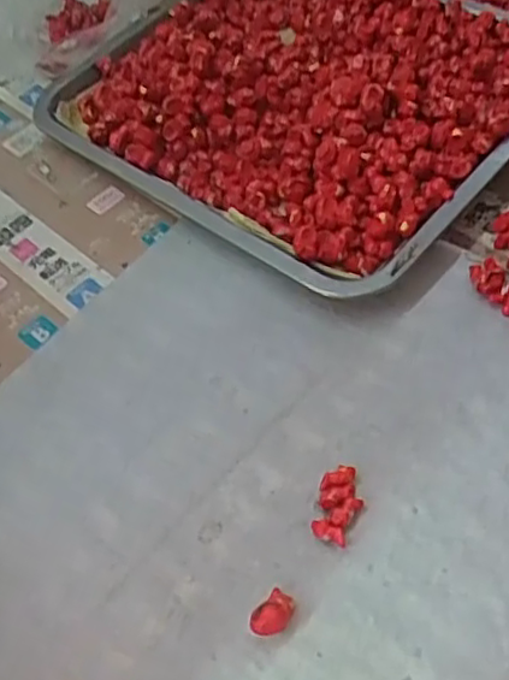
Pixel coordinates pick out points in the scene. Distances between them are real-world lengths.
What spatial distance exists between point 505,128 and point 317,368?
0.628 feet

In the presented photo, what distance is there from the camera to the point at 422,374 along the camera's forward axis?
0.389 meters

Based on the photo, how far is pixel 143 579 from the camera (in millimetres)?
347

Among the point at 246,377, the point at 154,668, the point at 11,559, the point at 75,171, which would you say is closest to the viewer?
the point at 154,668

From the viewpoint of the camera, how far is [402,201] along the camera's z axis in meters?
0.428

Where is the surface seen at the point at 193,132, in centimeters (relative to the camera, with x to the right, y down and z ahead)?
(-4.0, -13.6, 49.9)

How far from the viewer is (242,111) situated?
19.92 inches

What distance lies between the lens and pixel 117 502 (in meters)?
0.373

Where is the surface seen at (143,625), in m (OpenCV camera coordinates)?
(-0.049, 0.127, 0.334)

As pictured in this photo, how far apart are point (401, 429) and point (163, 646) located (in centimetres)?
15.1

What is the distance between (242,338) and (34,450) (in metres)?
0.125

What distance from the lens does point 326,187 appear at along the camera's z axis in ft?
1.461

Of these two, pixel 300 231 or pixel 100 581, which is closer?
pixel 100 581

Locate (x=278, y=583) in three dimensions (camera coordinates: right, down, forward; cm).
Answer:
(1.1, 10.9, 33.5)

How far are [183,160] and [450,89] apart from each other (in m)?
0.177

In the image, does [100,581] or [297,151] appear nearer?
[100,581]

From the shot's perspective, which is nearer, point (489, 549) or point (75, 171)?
point (489, 549)

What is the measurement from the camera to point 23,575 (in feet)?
1.170

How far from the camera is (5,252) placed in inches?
19.25

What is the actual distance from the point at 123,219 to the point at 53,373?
122 mm

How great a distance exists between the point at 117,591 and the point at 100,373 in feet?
0.411

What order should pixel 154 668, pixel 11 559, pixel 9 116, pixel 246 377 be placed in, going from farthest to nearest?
pixel 9 116, pixel 246 377, pixel 11 559, pixel 154 668

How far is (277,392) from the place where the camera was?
39.7 cm
